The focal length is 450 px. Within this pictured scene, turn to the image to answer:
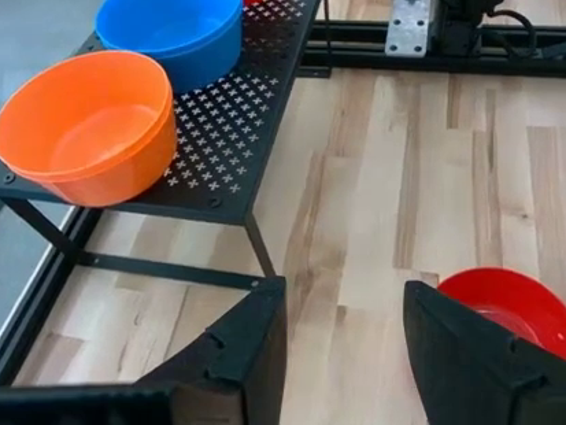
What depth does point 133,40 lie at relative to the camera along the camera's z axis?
0.390 meters

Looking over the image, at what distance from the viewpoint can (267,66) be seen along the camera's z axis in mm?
384

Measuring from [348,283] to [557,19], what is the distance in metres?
0.470

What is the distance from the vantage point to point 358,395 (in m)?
0.350

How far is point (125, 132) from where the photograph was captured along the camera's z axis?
1.135 ft

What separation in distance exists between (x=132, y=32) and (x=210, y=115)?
11.2 cm

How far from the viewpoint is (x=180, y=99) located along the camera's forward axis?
1.234ft

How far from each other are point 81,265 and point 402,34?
0.453 meters

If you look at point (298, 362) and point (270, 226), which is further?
point (270, 226)

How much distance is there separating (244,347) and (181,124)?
12.25 inches

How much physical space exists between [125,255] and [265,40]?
0.252 metres

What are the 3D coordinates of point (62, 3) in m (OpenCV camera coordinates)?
(-1.197, -1.138, 2.493)

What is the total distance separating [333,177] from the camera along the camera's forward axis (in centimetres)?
47.6

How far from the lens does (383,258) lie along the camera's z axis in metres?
0.414

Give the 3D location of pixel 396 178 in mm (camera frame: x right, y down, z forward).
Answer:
(120, -35, 462)

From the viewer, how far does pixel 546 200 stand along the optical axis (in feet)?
1.376

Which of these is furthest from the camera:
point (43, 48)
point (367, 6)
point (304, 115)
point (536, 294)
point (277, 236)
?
point (43, 48)

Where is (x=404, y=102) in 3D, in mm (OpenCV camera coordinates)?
(145, -131, 521)

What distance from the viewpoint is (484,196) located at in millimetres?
434

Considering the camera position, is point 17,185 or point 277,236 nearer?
point 17,185

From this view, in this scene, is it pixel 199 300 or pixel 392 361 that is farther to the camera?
pixel 199 300

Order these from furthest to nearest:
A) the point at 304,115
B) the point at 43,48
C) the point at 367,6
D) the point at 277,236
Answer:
the point at 43,48 → the point at 367,6 → the point at 304,115 → the point at 277,236

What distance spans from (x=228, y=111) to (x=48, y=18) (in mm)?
2567
